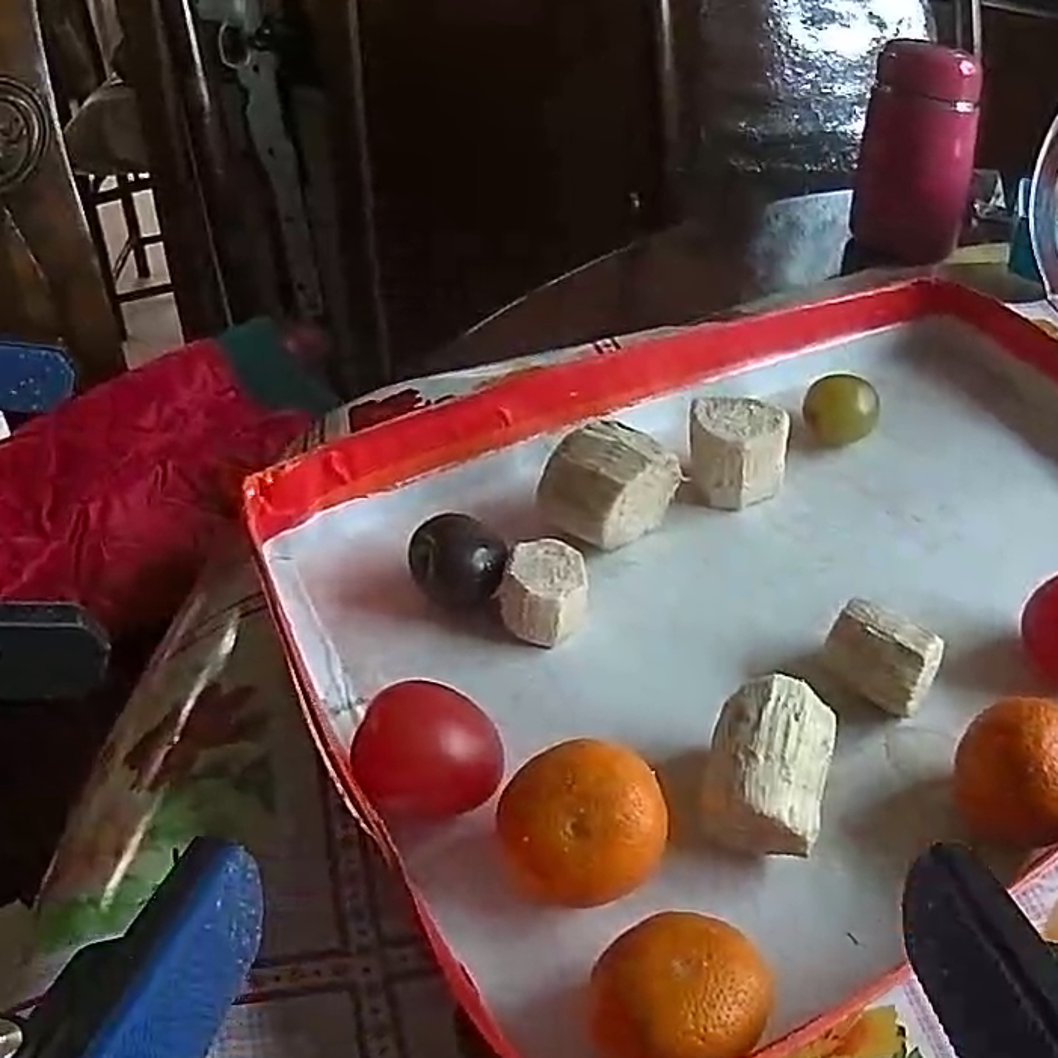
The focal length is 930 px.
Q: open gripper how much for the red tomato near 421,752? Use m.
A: About 0.033 metres.
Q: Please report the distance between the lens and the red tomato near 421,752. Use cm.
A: Around 19.7 centimetres.
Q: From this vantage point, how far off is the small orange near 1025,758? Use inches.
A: Approximately 7.4 inches.
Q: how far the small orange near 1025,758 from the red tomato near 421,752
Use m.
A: I get 0.134 metres.
